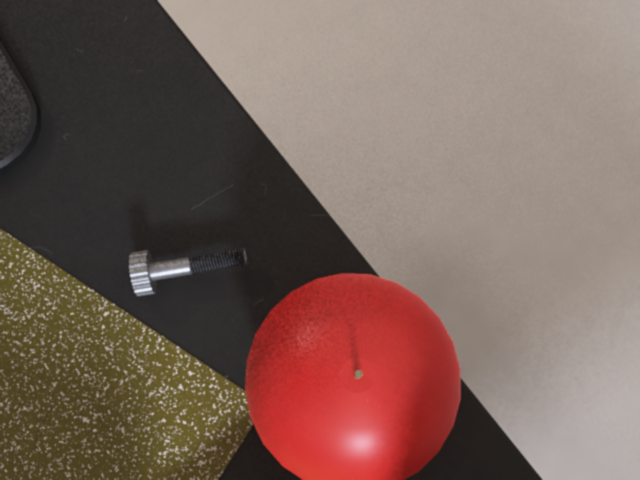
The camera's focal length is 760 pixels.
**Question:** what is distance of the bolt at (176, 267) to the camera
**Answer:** Approximately 0.33 m.

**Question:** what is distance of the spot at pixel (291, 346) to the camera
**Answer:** Approximately 0.26 m.

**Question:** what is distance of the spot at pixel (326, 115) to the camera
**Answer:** Approximately 1.26 m.

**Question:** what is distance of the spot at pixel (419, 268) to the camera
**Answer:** Approximately 1.21 m.

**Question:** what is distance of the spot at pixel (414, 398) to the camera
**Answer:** Approximately 0.26 m.

